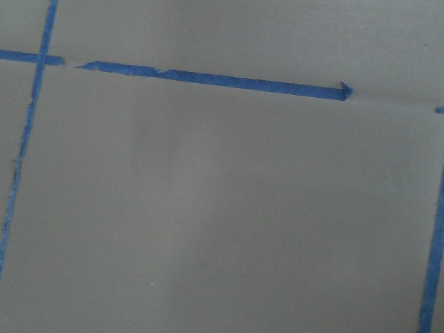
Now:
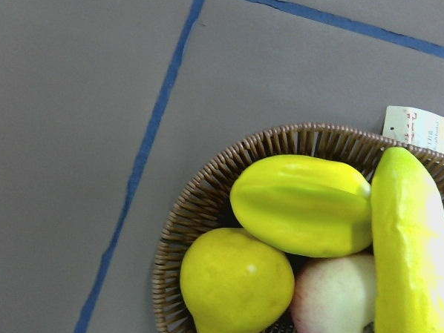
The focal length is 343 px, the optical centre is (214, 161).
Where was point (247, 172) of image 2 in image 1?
out of view
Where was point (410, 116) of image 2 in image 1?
out of view
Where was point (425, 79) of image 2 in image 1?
out of view
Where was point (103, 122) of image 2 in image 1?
[375, 275]
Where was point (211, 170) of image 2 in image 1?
out of view
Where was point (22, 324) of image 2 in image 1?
out of view
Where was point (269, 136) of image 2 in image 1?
out of view
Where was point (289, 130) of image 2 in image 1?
out of view
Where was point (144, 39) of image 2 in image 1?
[403, 180]
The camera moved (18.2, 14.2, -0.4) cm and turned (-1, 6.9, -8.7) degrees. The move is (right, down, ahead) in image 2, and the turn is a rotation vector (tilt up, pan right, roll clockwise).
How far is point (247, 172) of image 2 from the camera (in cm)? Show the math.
Same point in image 1: out of view, so can't triangulate
Estimated depth: about 24.2 cm
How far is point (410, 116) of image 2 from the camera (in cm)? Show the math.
Same point in image 1: out of view, so can't triangulate
Estimated depth: about 28.7 cm
